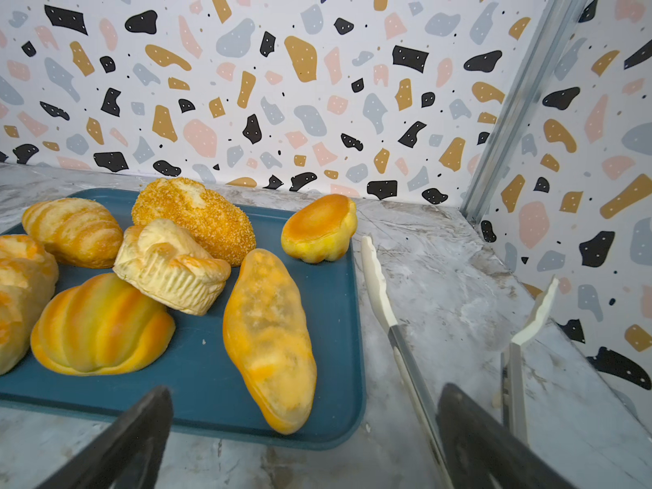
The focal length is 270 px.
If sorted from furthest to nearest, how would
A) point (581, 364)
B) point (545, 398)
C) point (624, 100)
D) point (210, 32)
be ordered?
1. point (210, 32)
2. point (624, 100)
3. point (581, 364)
4. point (545, 398)

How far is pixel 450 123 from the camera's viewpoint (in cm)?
47.1

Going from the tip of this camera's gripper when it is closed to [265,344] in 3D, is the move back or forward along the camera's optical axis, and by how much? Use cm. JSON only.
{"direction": "forward", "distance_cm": 8.9}

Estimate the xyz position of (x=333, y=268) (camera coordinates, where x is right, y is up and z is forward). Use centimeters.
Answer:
(0.7, -2.6, 31.2)

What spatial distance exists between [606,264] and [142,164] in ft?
2.244

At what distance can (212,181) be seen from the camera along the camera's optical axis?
50.1 cm

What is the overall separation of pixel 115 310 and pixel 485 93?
21.55 inches

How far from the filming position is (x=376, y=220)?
1.409 ft

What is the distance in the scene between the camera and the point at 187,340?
214 millimetres

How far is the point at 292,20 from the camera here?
385mm

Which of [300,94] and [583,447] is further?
[300,94]

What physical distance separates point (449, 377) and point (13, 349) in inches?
12.64

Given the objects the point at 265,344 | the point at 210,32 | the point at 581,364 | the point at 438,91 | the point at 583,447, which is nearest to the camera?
the point at 265,344

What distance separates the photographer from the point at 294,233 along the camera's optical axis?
0.292m

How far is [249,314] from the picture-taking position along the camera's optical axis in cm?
19.4

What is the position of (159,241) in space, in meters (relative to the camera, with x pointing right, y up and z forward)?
(-0.122, 0.002, 0.192)

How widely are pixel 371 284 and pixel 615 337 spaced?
0.283 m

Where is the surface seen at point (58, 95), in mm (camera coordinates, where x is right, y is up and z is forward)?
(-436, 228, 409)

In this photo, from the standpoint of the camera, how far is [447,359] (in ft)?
0.815

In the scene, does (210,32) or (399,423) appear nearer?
(399,423)

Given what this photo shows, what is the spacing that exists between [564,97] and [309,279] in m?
0.418

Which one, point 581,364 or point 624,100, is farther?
point 624,100

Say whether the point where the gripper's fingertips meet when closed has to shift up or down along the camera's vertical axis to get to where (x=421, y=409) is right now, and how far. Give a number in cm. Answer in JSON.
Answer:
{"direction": "down", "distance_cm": 4.9}

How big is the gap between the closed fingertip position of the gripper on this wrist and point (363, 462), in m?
0.119

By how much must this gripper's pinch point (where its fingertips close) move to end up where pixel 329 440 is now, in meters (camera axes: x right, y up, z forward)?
(0.010, -0.066, 0.081)

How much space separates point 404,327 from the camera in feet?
0.885

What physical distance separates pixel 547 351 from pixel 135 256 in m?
0.362
